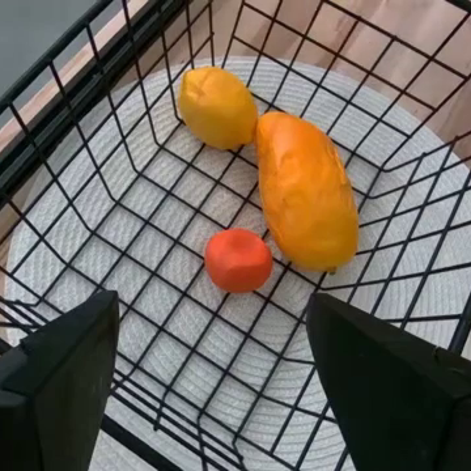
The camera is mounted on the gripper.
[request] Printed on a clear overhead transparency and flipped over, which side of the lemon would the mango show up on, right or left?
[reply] left
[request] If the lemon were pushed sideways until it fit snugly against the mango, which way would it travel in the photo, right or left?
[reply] right
